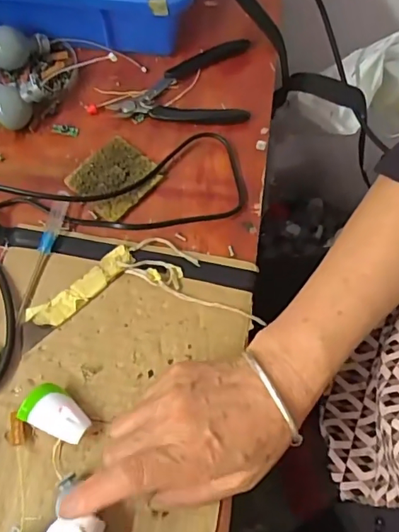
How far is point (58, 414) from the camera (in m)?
0.322
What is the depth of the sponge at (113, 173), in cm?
41.8
